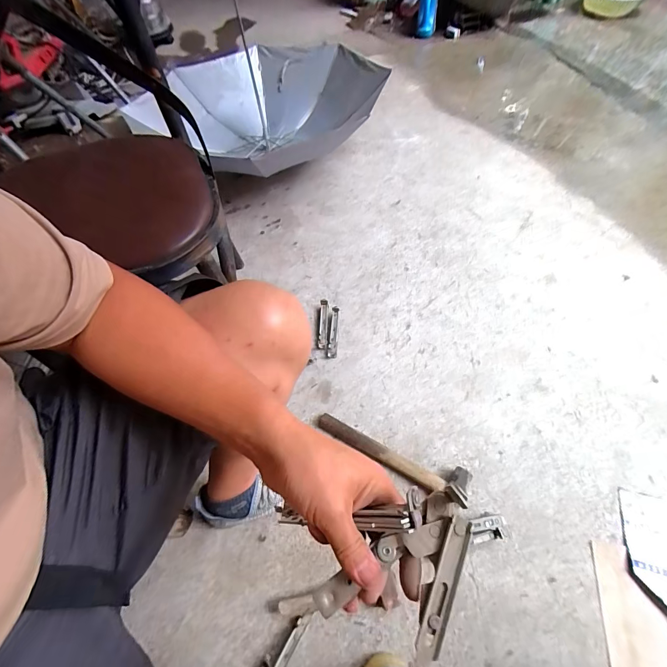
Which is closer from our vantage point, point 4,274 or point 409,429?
point 4,274

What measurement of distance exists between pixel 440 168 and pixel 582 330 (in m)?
0.772

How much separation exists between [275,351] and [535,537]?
0.680 metres

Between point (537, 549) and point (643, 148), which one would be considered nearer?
point (537, 549)

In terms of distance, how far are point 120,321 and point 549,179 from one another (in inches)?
58.02

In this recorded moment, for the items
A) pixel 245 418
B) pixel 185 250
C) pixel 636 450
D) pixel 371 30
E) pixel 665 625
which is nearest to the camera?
pixel 245 418

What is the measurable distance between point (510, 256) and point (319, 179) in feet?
2.332

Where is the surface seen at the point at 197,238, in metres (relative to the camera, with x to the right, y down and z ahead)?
(-0.204, -0.143, 0.524)

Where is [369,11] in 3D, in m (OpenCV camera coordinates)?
(0.198, -1.768, 1.907)

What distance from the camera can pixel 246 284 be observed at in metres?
0.416

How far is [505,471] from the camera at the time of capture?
764 millimetres

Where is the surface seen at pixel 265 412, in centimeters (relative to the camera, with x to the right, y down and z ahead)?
(-5.9, 6.9, 30.3)

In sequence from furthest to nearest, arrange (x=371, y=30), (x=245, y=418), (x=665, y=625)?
(x=371, y=30) > (x=665, y=625) > (x=245, y=418)

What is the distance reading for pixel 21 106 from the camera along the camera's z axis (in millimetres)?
1532

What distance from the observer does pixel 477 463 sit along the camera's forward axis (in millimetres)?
770

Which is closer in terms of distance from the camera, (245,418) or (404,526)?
(404,526)

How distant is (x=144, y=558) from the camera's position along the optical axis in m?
0.418

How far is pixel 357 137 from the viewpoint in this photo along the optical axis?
4.481ft

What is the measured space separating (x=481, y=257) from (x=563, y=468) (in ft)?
2.022

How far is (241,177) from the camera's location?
1222mm

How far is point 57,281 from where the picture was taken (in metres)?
0.275

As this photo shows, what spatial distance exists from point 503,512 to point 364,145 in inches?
52.24

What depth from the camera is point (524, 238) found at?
1.119 metres
